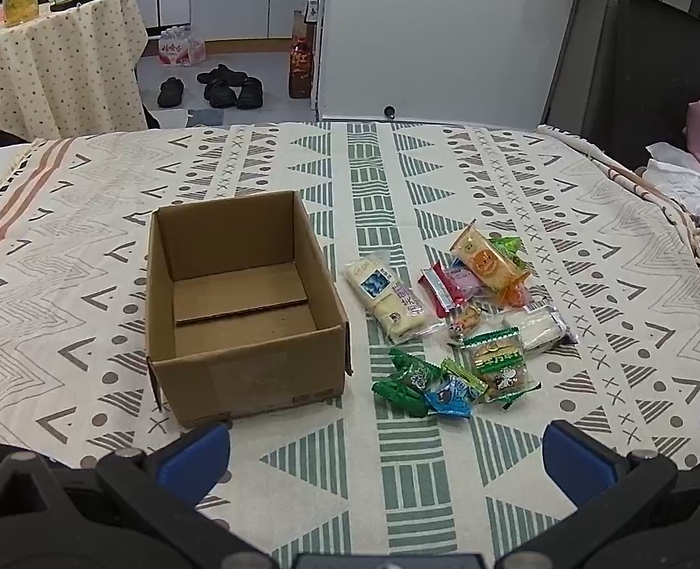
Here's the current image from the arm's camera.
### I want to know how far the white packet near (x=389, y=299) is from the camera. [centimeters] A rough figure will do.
49 cm.

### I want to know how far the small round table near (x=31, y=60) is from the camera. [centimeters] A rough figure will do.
77 cm.

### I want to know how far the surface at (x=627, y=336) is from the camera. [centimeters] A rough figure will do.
50 cm.

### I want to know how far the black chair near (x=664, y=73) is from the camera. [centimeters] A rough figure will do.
79 cm.

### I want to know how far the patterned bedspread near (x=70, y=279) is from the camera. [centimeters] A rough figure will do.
53 cm.

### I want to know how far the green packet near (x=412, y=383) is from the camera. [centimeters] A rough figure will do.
41 cm.

